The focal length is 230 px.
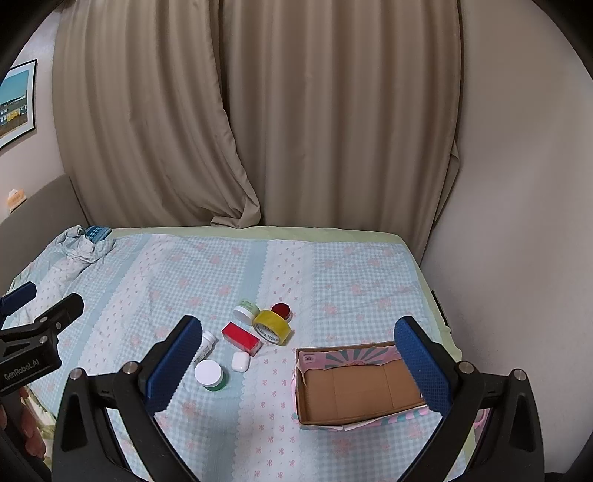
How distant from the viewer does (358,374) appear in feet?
1.60

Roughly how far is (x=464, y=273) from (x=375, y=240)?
0.42 m

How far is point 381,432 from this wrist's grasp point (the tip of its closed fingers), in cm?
46.9

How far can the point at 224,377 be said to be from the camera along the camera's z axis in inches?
19.16

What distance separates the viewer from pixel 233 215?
3.385ft

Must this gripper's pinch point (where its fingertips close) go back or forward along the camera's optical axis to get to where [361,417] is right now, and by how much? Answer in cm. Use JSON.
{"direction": "forward", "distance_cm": 20.5}

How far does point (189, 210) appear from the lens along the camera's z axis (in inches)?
42.86

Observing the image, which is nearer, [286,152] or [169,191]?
[286,152]

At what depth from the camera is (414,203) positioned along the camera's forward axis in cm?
89.1

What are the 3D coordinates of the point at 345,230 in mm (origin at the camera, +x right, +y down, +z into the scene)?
(220, -103, 1009)

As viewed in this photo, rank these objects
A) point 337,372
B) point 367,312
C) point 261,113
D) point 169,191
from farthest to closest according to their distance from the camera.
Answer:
point 169,191
point 261,113
point 367,312
point 337,372

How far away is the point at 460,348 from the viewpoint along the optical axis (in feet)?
2.16

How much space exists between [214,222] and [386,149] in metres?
0.86

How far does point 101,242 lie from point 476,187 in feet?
5.57

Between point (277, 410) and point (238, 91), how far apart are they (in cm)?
104.0

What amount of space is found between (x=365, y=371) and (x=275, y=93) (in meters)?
0.94

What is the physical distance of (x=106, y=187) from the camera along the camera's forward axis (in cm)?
94.9

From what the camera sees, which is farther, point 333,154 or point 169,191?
point 169,191

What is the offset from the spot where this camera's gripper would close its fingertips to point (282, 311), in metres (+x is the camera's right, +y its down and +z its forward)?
(-0.041, 0.125, 0.492)

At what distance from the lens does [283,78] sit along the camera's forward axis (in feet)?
2.13

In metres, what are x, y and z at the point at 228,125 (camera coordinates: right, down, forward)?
(-0.262, -0.487, 0.737)

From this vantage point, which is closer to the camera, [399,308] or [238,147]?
[399,308]

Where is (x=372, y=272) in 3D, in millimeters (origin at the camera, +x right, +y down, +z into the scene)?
(266, 67, 771)

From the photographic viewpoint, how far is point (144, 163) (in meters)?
0.88

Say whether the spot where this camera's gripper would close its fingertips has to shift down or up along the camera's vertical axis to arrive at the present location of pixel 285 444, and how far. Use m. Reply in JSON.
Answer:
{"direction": "down", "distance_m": 0.383}

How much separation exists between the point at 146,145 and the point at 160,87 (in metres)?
0.31

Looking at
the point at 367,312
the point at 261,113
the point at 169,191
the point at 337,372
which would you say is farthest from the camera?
the point at 169,191
